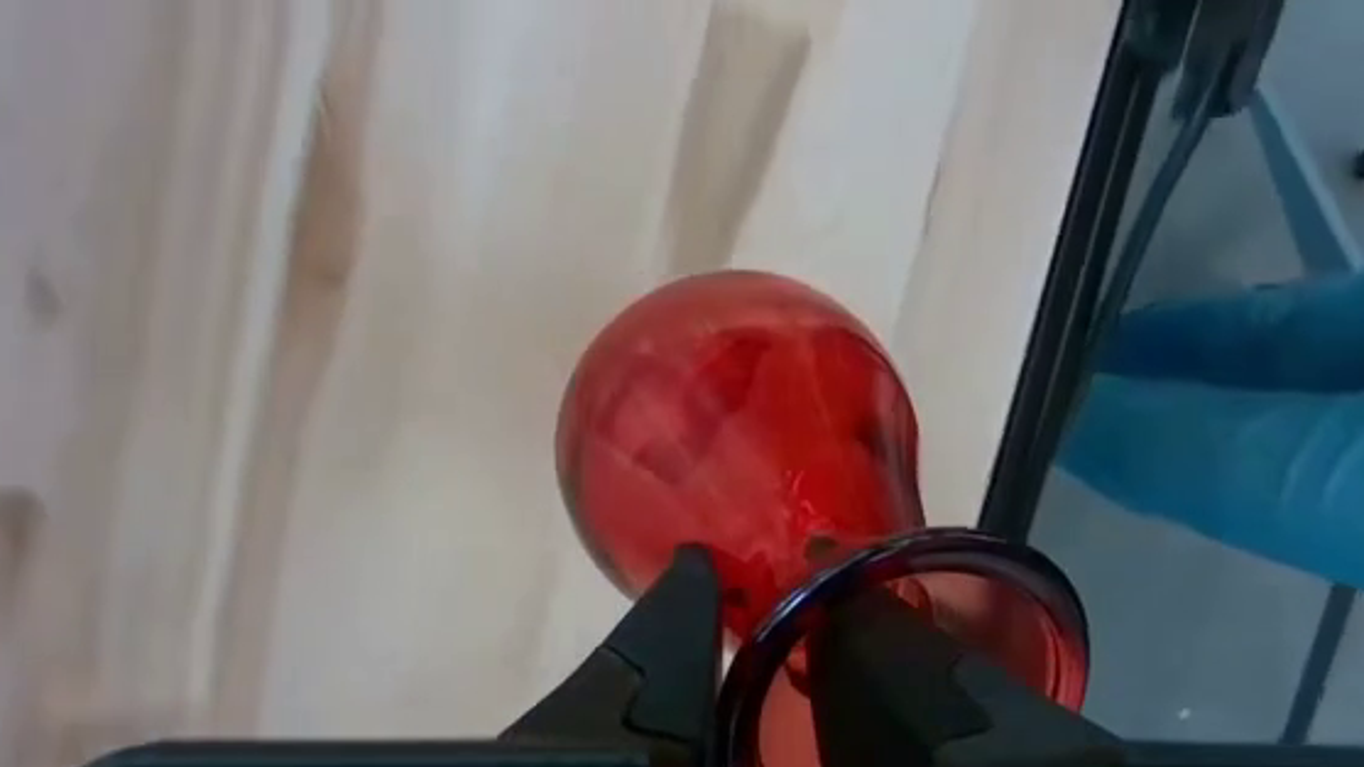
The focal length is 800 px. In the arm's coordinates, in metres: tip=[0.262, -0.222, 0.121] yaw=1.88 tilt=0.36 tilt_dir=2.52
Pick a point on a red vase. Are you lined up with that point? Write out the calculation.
Red vase: pixel (738, 417)
Going straight down, the gripper lands at: (771, 586)
Offset right in the picture ≈ 0.001 m
Offset up in the picture ≈ 0.022 m
Picture right, in the arm's axes = (cos(yaw), sin(yaw)) = (cos(1.88), sin(1.88)) = (-0.304, 0.953)
Picture up, in the arm's axes = (-sin(yaw), cos(yaw)) = (-0.953, -0.304)
Move = offset right × picture right + offset up × picture up = 0.001 × (-0.304, 0.953) + 0.022 × (-0.953, -0.304) = (-0.021, -0.006) m
Goal = tip + move = (0.262, -0.222) + (-0.021, -0.006) = (0.241, -0.228) m
Distance to move = √((-0.021)² + (-0.006)²) = 0.022 m
Lined up (within 0.02 m)? 0.022 ≥ 0.02, so no
